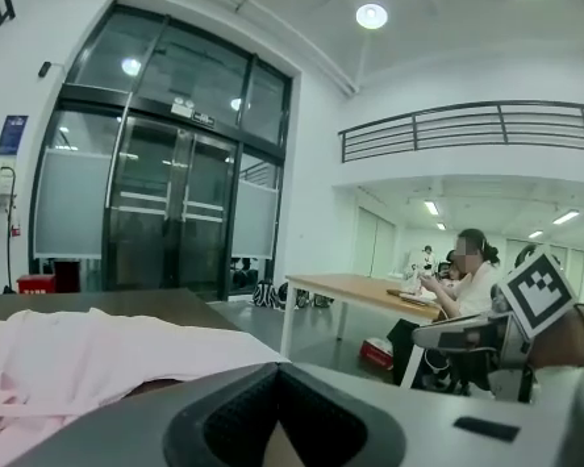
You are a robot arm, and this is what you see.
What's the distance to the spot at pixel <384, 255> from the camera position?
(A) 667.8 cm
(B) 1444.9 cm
A
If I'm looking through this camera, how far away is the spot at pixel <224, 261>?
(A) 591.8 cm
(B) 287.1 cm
B
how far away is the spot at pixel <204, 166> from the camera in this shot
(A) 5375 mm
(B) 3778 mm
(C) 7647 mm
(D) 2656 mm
D
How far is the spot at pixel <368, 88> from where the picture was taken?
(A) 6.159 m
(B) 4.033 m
B
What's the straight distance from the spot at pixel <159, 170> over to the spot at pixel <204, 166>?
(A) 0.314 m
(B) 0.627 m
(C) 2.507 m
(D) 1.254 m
B
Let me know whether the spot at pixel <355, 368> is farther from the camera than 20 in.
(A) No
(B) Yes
B
